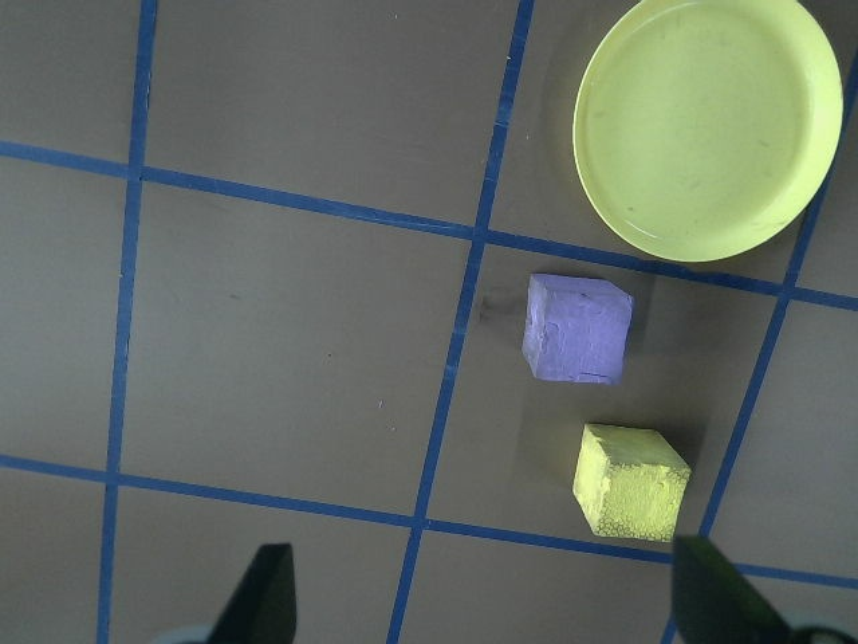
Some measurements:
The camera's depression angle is 75°.
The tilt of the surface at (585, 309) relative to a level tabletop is 1°.
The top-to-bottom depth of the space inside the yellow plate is 15 mm.
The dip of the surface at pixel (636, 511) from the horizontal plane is 1°.
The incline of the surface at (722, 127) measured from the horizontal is 1°.
